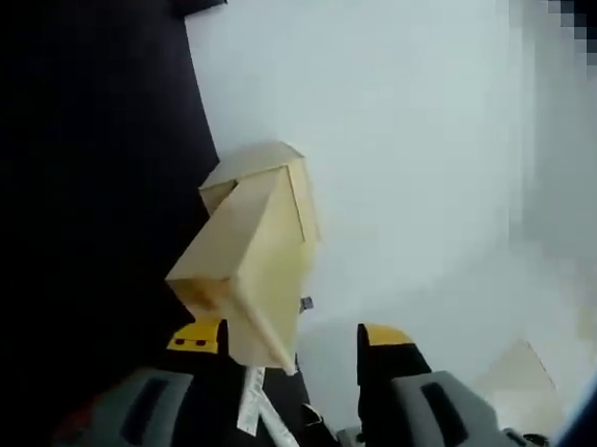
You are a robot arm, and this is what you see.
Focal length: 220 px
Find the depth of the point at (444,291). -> 0.766 m
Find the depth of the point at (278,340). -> 0.145 m
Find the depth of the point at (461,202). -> 0.673 m
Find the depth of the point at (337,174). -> 0.522 m
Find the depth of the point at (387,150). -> 0.518 m
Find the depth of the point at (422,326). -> 0.690 m
